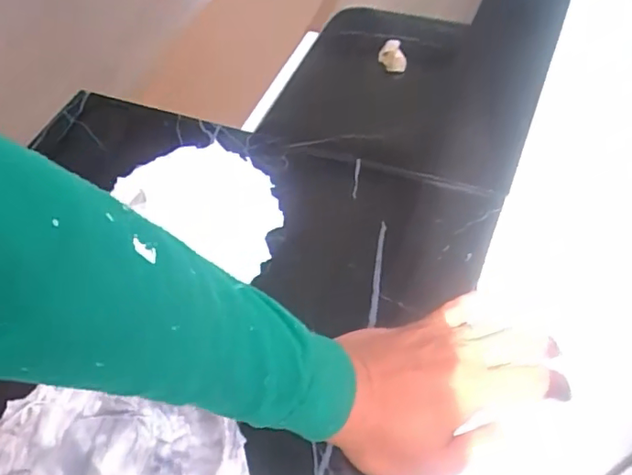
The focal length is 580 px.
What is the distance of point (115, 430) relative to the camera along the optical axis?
378mm

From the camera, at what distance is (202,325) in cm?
27.7

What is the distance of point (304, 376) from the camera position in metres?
0.323

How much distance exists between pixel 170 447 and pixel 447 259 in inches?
9.45

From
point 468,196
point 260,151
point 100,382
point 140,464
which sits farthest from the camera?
point 260,151

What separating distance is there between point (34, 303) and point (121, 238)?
0.043m

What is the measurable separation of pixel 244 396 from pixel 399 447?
0.105 m

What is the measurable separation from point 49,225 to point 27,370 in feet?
0.227

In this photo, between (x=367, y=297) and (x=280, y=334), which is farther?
(x=367, y=297)

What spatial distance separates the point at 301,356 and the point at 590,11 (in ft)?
2.444

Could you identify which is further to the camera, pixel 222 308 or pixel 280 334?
pixel 280 334

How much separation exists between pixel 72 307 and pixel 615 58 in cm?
95.0

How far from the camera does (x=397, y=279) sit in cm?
44.2

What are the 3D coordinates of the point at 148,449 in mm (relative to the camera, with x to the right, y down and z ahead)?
(-107, 135, 369)

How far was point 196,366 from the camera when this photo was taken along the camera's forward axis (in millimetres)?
280

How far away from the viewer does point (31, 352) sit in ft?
0.778

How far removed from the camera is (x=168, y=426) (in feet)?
1.220

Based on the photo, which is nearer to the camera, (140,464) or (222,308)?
(222,308)

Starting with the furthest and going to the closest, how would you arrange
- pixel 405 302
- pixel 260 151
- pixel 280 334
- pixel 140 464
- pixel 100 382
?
pixel 260 151 → pixel 405 302 → pixel 140 464 → pixel 280 334 → pixel 100 382

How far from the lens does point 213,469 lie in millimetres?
367

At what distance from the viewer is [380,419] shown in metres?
0.341

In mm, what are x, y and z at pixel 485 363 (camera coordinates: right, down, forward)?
(107, 79, 364)

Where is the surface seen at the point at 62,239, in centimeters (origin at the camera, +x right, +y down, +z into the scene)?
(-9.9, 0.1, 22.6)
